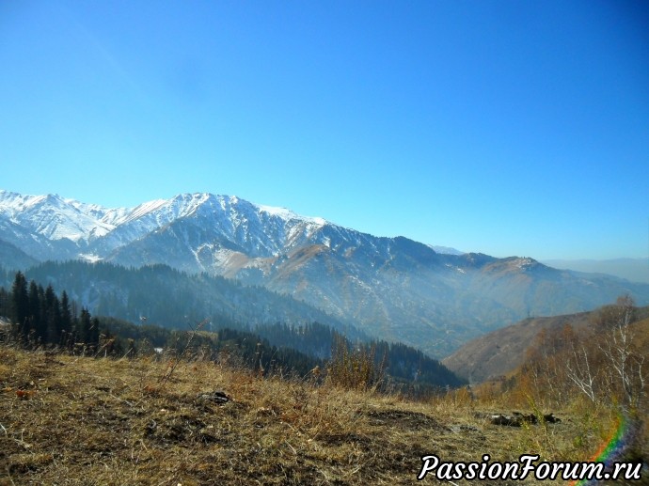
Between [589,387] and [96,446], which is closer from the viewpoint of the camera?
[96,446]

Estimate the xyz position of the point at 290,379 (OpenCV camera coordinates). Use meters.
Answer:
(-0.74, 2.94, 7.78)

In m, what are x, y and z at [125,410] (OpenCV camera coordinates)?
(-2.79, 2.35, 5.07)

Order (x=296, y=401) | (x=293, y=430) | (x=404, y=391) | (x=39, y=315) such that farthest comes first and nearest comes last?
1. (x=39, y=315)
2. (x=404, y=391)
3. (x=296, y=401)
4. (x=293, y=430)

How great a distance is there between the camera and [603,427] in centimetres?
569

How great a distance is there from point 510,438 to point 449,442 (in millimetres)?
1242

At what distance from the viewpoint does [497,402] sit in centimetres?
1008

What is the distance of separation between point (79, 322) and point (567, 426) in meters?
62.3

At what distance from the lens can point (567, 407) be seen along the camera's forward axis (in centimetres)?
937

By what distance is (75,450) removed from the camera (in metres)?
3.90

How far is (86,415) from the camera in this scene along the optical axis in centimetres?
477

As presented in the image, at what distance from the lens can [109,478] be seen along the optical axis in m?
3.46

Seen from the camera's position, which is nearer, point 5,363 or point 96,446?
point 96,446

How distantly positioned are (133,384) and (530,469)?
20.1 ft

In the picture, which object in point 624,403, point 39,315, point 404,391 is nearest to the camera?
point 624,403

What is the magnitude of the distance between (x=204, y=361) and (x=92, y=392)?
4355mm

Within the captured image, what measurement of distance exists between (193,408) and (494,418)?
563 cm

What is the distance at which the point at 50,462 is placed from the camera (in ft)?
11.9

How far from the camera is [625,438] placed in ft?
14.7

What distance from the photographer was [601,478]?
154 inches

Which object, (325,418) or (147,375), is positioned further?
(147,375)

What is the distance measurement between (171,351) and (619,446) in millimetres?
8637

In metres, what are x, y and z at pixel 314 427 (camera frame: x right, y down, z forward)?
(-0.14, 2.65, 5.20)
